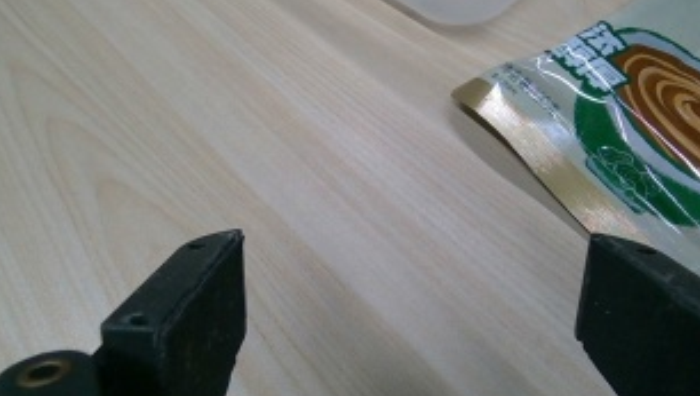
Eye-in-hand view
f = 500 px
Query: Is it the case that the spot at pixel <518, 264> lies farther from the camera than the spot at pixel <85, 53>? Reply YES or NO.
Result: NO
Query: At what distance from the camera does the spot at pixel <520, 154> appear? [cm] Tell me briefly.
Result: 15.2 centimeters from the camera.
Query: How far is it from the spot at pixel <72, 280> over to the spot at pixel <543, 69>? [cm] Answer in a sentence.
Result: I'd say 16.3 centimeters.
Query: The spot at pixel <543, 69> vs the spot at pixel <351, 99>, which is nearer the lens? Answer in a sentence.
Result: The spot at pixel <543, 69> sits closer.
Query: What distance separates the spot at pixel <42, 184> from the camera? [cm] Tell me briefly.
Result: Looks like 18.2 centimeters.
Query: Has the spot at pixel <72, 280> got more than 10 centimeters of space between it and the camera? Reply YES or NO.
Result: YES
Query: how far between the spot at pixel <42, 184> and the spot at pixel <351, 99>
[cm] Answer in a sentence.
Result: I'd say 11.6 centimeters.
